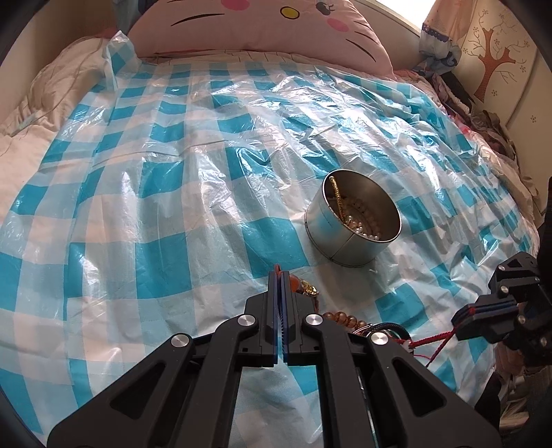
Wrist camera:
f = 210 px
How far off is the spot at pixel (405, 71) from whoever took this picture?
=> I'd estimate 84.2 centimeters.
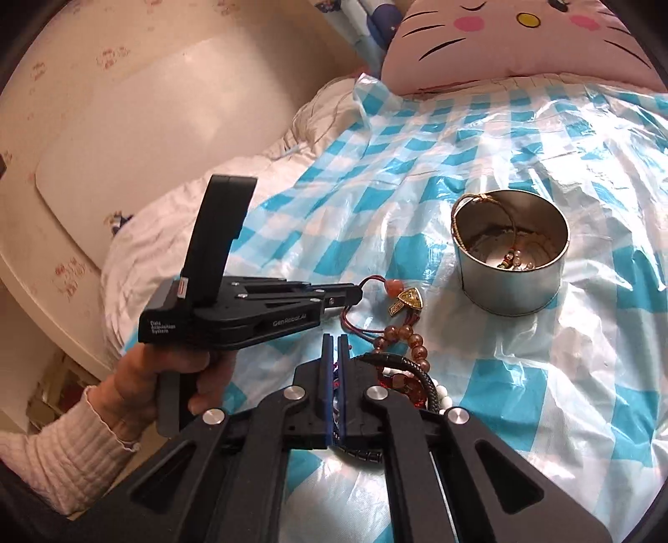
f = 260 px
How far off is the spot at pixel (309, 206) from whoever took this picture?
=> I'd estimate 42.0 centimeters.
